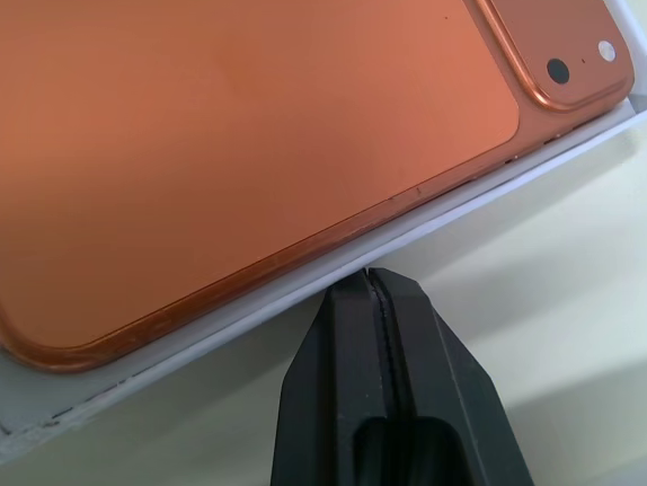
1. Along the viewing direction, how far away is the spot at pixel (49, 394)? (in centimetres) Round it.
Approx. 7 centimeters.
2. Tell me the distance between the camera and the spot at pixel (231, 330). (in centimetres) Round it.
Approx. 8 centimeters.
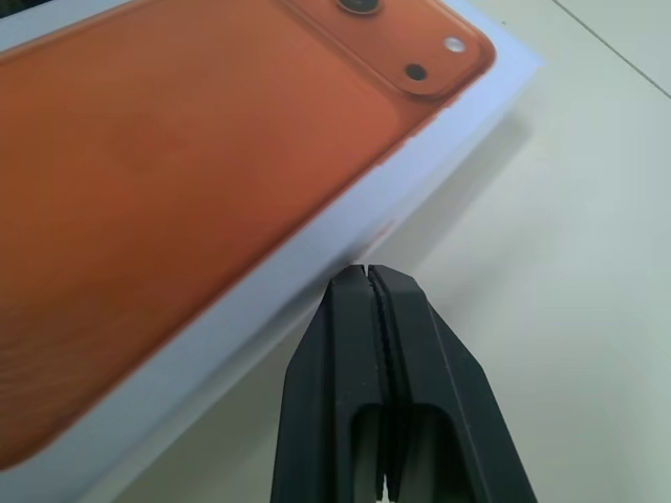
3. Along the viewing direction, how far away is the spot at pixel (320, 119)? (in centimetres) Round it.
Approx. 10 centimeters.
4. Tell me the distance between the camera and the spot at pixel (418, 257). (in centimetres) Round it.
Approx. 14 centimeters.
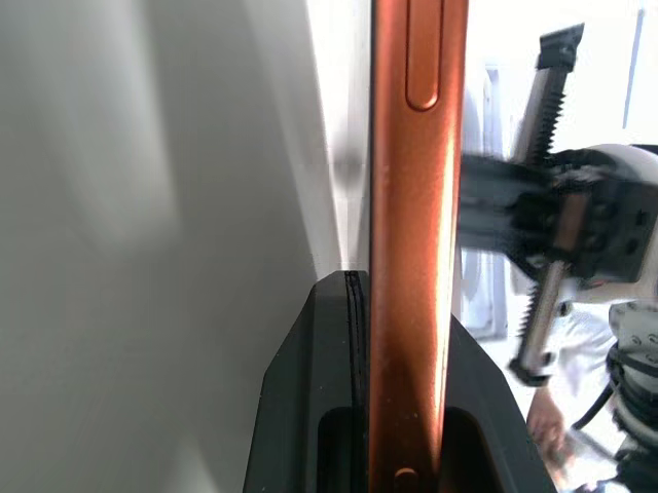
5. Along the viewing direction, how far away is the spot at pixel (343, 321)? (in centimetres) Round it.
Approx. 7 centimeters.
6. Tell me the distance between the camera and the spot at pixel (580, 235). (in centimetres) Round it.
Approx. 13 centimeters.
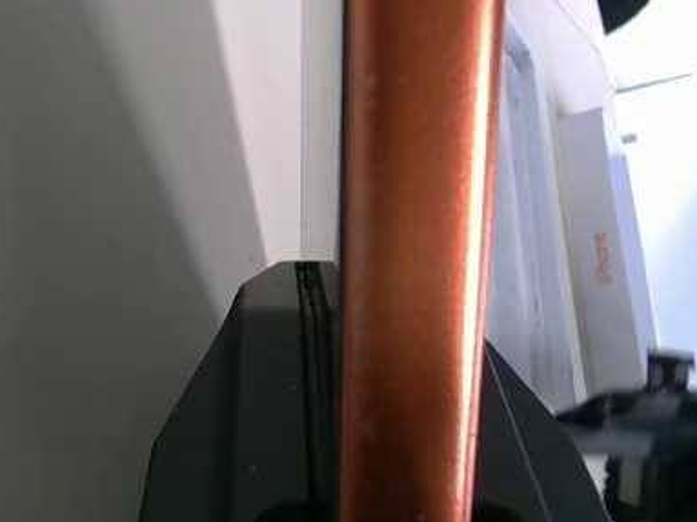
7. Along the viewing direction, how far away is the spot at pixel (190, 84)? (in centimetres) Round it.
Approx. 13 centimeters.
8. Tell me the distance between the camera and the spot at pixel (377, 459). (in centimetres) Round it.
Approx. 6 centimeters.
